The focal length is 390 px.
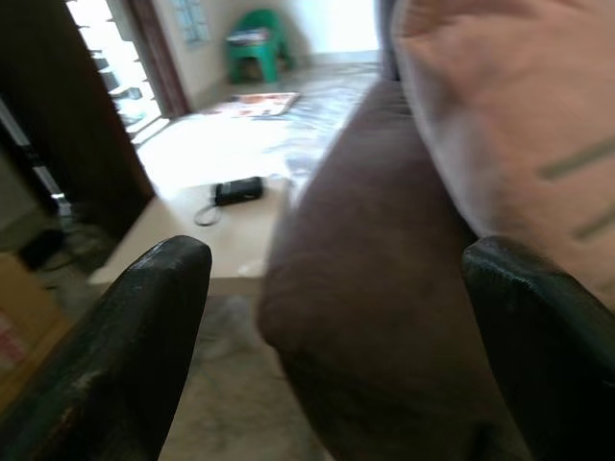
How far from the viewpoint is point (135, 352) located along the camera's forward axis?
0.199 ft

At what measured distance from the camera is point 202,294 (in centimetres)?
9.4

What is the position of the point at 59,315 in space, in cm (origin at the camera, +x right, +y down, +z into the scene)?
(-57.7, 19.3, 88.9)

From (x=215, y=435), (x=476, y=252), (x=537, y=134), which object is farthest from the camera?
(x=215, y=435)

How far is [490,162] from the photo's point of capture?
29.4 centimetres

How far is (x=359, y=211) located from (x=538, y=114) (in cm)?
16.9

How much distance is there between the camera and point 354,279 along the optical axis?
0.327 metres

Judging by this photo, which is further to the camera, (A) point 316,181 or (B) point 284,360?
(A) point 316,181

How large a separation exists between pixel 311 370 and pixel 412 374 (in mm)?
88

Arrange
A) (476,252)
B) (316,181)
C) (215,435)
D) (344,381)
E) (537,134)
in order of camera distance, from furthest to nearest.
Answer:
(215,435)
(316,181)
(344,381)
(537,134)
(476,252)

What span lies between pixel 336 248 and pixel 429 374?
0.420ft

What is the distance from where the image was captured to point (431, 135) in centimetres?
35.6

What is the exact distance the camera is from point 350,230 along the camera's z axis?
1.202ft

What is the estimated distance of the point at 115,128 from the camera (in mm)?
891

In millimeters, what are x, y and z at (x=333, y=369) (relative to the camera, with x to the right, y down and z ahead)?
(19, 117, 331)

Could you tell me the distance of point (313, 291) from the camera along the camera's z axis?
1.086 feet

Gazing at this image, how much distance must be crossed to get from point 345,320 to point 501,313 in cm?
24.1

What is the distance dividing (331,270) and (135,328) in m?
0.279

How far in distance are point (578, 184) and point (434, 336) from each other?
15.2 centimetres

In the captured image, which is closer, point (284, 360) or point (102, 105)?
point (284, 360)

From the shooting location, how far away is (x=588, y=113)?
0.916 ft

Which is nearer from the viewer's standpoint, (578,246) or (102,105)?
(578,246)

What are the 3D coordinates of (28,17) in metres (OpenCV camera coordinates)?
(-0.607, -0.457, 0.836)
